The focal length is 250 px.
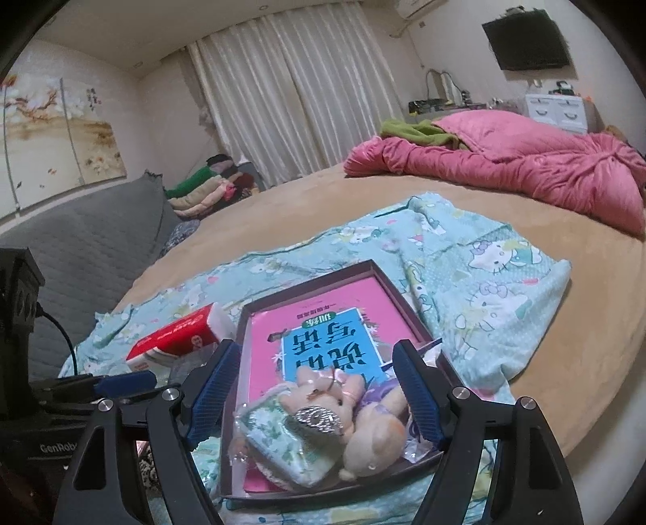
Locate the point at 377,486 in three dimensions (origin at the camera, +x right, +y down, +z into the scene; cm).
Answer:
(4.4, 15.7, 13.4)

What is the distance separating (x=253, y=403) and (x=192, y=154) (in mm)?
2983

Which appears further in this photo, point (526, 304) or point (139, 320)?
point (139, 320)

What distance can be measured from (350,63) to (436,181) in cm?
264.4

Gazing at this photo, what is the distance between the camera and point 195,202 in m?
1.76

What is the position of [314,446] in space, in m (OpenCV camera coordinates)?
(-0.003, 0.123, 0.151)

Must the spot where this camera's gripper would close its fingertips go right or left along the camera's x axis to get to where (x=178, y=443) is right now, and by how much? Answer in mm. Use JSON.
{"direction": "left", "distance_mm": 40}

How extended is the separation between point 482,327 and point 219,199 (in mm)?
1950

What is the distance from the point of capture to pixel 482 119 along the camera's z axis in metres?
0.68

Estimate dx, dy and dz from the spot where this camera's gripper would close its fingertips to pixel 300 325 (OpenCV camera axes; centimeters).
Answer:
(-2.7, 3.4, 22.2)

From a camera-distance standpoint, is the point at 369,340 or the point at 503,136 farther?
the point at 503,136

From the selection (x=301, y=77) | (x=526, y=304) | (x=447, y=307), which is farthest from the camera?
(x=301, y=77)

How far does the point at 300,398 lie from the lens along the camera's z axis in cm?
15.9

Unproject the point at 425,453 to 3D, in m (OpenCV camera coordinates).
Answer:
(0.080, 0.132, 0.139)

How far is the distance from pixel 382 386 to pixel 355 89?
3161 mm

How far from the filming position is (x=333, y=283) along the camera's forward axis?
1.296ft

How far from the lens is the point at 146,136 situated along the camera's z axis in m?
1.86

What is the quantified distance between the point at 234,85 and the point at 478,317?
10.033ft

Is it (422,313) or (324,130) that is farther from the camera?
(324,130)

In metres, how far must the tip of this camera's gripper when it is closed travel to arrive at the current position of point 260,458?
0.12

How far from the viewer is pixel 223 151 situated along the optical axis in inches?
95.80

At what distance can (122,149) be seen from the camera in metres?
1.40

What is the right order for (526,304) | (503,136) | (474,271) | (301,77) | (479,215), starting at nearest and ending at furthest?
(526,304) → (474,271) → (479,215) → (503,136) → (301,77)

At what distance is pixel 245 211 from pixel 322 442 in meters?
1.33

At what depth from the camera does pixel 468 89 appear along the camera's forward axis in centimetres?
171.5

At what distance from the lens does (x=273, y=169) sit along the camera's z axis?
262.6 cm

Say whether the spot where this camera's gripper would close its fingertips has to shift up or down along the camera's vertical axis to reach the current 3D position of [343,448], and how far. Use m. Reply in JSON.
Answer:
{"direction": "down", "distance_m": 0.081}
